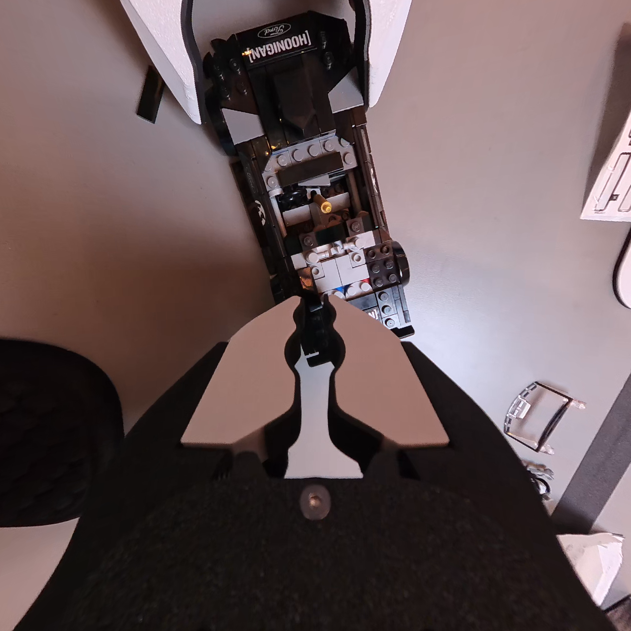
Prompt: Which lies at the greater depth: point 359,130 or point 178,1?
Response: Point 359,130.

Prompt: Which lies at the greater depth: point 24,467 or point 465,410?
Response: Point 24,467.

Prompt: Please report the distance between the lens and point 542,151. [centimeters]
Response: 16.2cm.

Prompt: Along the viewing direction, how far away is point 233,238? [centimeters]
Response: 16.1cm.

